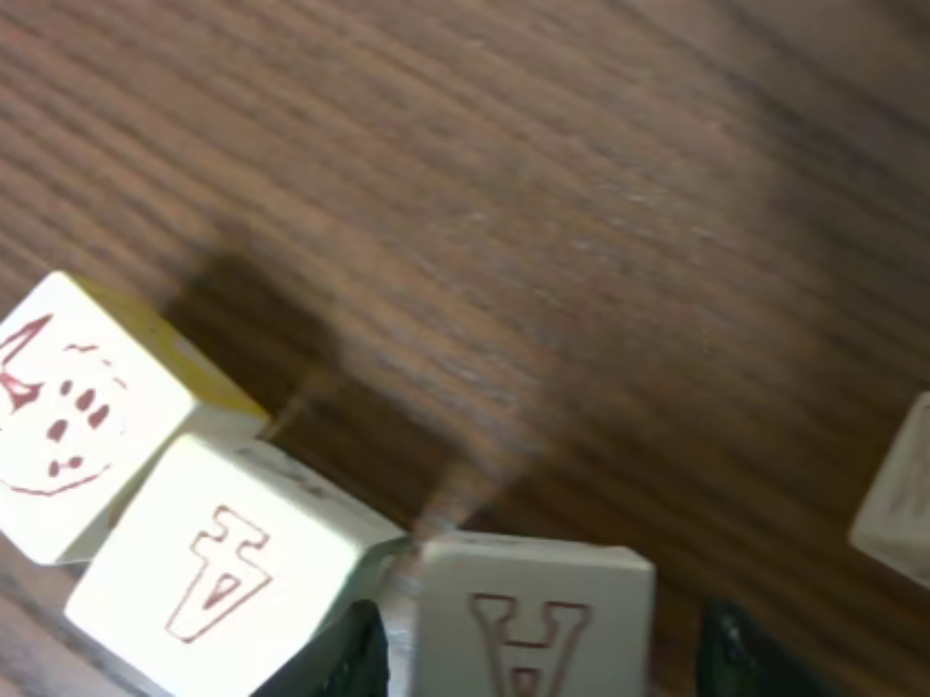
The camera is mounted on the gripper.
Trimming the picture strip by strip from its bottom, does the small cream wooden alphabet cube @ (531, 607) survive longer than the block @ (43, 425)?
Answer: no
Reading the image from left to right, which do you come to first, the block @ (43, 425) or the small cream wooden alphabet cube @ (531, 607)?
Answer: the block
Measuring distance in pixels from the image's bottom edge, which of the small cream wooden alphabet cube @ (531, 607) or the block @ (43, 425) is farther?
Answer: the block
If this photo were flipped horizontally, left to right, would the block @ (43, 425) be on the left or right side of the small cream wooden alphabet cube @ (531, 607)?
Answer: right
